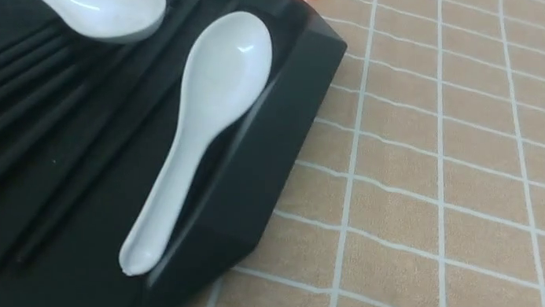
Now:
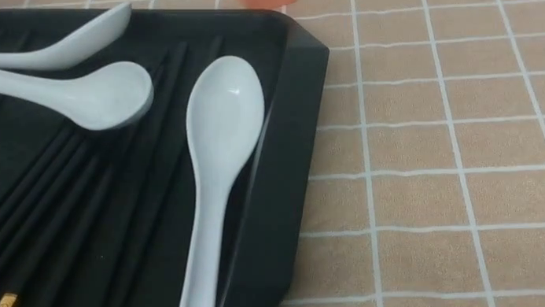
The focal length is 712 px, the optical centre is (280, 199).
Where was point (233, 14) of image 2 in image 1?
out of view
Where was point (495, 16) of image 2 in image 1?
[503, 79]
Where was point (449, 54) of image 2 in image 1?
[452, 97]
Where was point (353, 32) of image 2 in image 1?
[366, 45]
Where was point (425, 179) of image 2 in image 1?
[405, 200]
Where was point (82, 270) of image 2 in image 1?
[30, 167]
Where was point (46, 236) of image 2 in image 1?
[1, 120]
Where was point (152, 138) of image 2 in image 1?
[142, 69]
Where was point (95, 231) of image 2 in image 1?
[56, 134]
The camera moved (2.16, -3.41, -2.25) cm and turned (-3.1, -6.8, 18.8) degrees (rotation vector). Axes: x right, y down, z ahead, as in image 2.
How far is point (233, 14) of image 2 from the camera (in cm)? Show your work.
Same point in image 1: out of view, so can't triangulate
Estimated depth ≈ 46.6 cm
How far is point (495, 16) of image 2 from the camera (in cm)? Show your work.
Same point in image 1: (503, 79)
Lens distortion: small
Corrected for the turn = (503, 79) rotated by (3.1, 6.8, -18.8) degrees = (541, -50)
Disparity in y = -50 - 16 = -66 px
Pixels from centre = -50 - 199 = -249 px
Depth = (focal length × move down - pixels from centre × move ahead) / disparity = (712 × (-3.41) - (-249) × (-2.25)) / (-66) = (-2427.92 - 560.25) / (-66) = -2988.17 / (-66) = 45.3 cm
